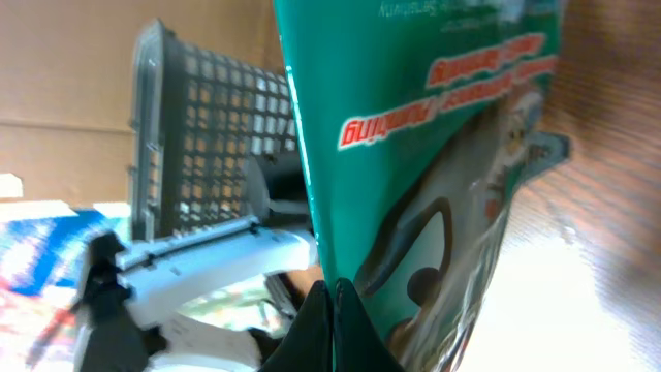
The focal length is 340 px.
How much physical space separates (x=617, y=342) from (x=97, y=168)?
0.977m

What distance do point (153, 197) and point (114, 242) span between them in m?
0.205

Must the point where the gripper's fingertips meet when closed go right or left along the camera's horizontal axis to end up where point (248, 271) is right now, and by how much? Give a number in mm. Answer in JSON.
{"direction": "left", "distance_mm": 75}

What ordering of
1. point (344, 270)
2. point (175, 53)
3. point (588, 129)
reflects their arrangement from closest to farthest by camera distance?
point (344, 270) < point (588, 129) < point (175, 53)

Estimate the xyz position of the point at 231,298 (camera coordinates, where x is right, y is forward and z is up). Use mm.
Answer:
(-364, 1274, -434)

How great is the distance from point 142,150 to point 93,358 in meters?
0.508

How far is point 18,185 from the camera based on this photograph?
0.746m

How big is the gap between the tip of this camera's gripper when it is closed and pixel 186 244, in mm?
245

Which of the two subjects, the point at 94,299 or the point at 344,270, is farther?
the point at 94,299

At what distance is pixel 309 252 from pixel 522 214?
0.707ft

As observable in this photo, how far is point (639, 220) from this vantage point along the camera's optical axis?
258 mm

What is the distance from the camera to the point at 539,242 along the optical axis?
31.6 centimetres

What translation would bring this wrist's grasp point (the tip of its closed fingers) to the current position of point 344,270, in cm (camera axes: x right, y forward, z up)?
(0.5, 0.4, 0.9)

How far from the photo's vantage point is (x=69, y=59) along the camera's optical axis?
68.0cm

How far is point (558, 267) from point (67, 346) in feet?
1.379

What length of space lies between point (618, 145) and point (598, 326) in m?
0.152

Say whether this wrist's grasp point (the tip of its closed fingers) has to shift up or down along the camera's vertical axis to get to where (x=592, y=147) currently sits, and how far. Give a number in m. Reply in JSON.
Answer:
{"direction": "up", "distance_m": 0.066}

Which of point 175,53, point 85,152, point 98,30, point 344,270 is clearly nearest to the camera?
point 344,270

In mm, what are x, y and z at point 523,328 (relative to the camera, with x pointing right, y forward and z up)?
(194, 330, -143)

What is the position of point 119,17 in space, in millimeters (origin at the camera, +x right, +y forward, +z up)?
(-432, 688, 347)

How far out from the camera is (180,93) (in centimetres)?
45.2

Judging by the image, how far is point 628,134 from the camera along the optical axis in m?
0.263

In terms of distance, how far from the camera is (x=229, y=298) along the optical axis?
1.269 metres

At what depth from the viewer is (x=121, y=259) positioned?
0.282 m

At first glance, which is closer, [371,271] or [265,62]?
[371,271]

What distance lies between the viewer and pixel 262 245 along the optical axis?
0.319 metres

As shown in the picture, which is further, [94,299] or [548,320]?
[548,320]
